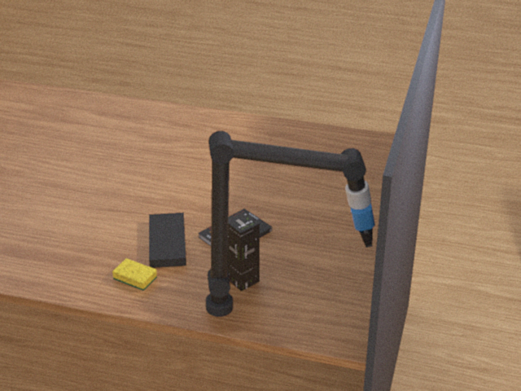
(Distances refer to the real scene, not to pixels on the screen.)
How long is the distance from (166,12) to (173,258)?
11.250 feet

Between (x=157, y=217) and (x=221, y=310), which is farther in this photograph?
(x=157, y=217)

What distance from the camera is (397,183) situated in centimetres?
223.8

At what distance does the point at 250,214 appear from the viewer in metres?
2.877

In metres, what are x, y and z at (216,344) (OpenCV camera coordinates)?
(-0.162, 0.544, 3.533)

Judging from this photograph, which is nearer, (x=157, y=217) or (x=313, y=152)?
(x=313, y=152)

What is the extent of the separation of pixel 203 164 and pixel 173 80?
2.120 metres

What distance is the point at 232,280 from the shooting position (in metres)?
2.635

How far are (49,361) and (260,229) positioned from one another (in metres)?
1.111

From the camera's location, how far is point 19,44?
5502 millimetres

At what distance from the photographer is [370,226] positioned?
2400 mm

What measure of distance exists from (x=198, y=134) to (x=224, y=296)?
2.942 feet

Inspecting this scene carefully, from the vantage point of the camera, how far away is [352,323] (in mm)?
2516

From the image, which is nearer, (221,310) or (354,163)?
(354,163)

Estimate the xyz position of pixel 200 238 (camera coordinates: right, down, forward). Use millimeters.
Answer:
(-174, 124, 2808)

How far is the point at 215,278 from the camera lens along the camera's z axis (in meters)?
2.477

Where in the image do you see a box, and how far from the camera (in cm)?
(167, 240), 275.2 cm

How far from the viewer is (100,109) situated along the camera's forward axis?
3.409 m
